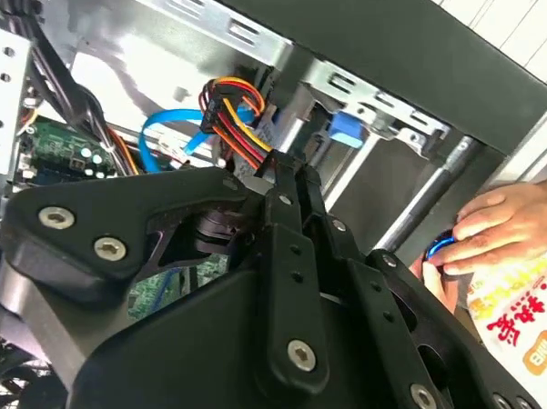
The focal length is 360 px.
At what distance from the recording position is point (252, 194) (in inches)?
4.79

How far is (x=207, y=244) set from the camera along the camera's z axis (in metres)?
0.109

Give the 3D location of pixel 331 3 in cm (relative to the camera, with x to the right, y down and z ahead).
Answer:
(2.1, -7.4, 13.1)

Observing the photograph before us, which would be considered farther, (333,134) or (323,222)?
(333,134)

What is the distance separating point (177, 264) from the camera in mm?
106

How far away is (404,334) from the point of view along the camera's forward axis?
0.082 metres

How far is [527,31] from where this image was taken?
338 mm

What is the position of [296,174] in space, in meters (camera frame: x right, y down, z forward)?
(0.010, -0.013, 0.155)

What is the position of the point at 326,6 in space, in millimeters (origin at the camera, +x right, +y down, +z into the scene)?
(19, -73, 132)

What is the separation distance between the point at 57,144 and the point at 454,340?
31.1 centimetres

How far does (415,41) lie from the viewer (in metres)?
0.145

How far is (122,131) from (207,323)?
285 mm

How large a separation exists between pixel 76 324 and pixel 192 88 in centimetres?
27.3

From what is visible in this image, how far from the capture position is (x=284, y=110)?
20.5 cm

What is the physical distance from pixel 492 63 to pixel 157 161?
0.222m

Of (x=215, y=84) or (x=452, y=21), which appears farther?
(x=215, y=84)

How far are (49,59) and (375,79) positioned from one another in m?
0.146

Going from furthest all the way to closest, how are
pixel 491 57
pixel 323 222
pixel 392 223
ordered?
pixel 392 223 > pixel 491 57 > pixel 323 222

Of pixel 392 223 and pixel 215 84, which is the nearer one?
pixel 215 84

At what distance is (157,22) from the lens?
27.0 centimetres

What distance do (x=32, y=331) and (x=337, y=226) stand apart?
0.309ft

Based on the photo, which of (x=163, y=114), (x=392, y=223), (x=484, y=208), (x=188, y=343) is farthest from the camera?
(x=484, y=208)

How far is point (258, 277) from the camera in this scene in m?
0.084
